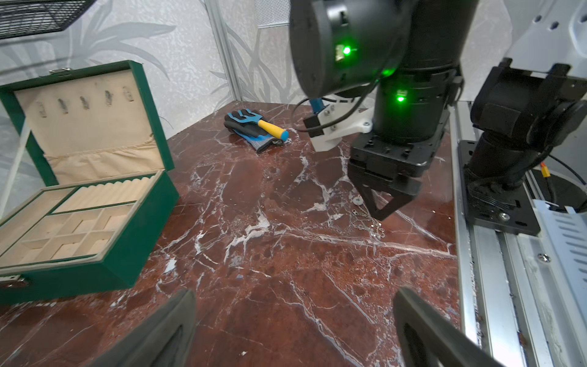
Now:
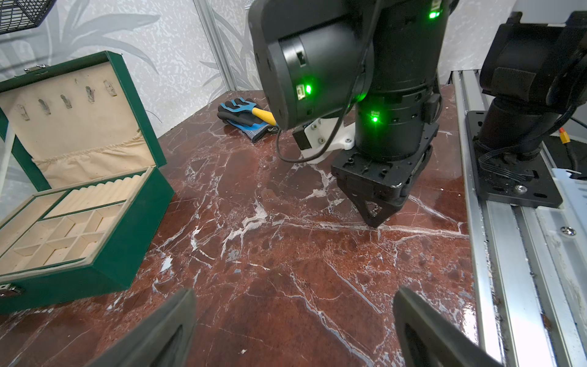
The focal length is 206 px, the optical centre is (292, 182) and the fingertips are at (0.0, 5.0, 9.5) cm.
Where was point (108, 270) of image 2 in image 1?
[116, 267]
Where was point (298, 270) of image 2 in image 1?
[297, 279]
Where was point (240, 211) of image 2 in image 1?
[243, 219]
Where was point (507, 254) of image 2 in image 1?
[490, 275]
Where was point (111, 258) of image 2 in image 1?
[119, 256]
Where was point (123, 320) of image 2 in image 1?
[126, 318]
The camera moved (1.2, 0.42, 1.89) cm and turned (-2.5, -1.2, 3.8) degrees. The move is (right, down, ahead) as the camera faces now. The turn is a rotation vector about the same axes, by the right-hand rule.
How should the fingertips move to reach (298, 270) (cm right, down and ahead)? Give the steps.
Match in image 1: (297, 279)
Lens distortion: small
With the camera's turn undone = (297, 279) rotated by (2.5, 1.2, -3.8) degrees = (307, 268)
Disparity in x = 307 - 298 = 9 px, too small to triangulate
Estimated depth ~ 23.6 cm
Right of the camera ~ 0.7 cm
Down from the camera ~ 9.4 cm
Offset = (right, down, depth) - fingertips = (0.7, 9.4, 23.6) - (0.0, 5.0, 9.5) = (0.7, 4.4, 14.1) cm
Is that point where the fingertips would close? no
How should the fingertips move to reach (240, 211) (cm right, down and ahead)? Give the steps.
Match in image 1: (243, 219)
Lens distortion: small
With the camera's turn undone = (243, 219) rotated by (2.5, 1.2, -3.8) degrees = (250, 213)
Disparity in x = 250 - 240 = 10 px
Pixels from centre = 250 - 292 = -42 px
Depth = (focal length * move right - pixels from centre * move ahead) / disparity = (206 * 1.2 - (-42) * 1.89) / 10 = (247.2 - (-79.38)) / 10 = 326.58 / 10 = 32.7 cm
Right of the camera ~ -8.3 cm
Down from the camera ~ 4.3 cm
Offset = (right, down, depth) - fingertips = (-8.3, 4.3, 32.7) - (0.0, 5.0, 9.5) = (-8.3, -0.7, 23.2) cm
Is that point where the fingertips would close? no
